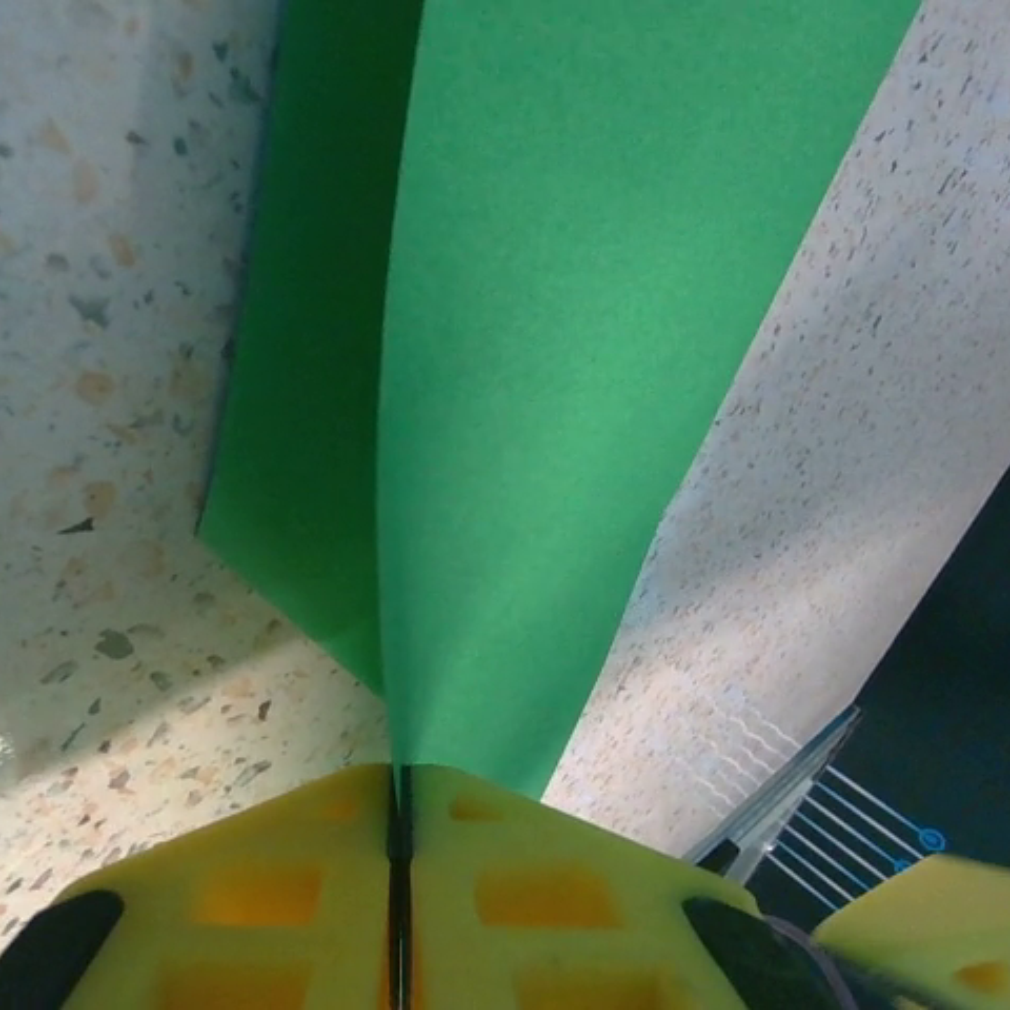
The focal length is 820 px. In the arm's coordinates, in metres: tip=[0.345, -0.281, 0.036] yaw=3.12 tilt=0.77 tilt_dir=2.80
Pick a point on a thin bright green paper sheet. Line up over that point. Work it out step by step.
Thin bright green paper sheet: pixel (615, 169)
Going straight down, the gripper lands at: (276, 679)
Gap right in the picture: about 0.050 m
Gap up in the picture: about 0.055 m
Picture right, in the arm's axes = (cos(yaw), sin(yaw)) = (cos(3.12), sin(3.12)) = (-1.000, 0.022)
Picture up, in the arm's axes = (-sin(yaw), cos(yaw)) = (-0.022, -1.000)
Move = gap right * picture right + gap up * picture up = 0.050 * (-1.000, 0.022) + 0.055 * (-0.022, -1.000) = (-0.051, -0.054) m
New position = tip + move = (0.345, -0.281) + (-0.051, -0.054) = (0.294, -0.335) m
Distance to move = sqrt((-0.051)^2 + (-0.054)^2) = 0.074 m
Lined up before moving (within 0.02 m)? 0.074 >= 0.02, so no
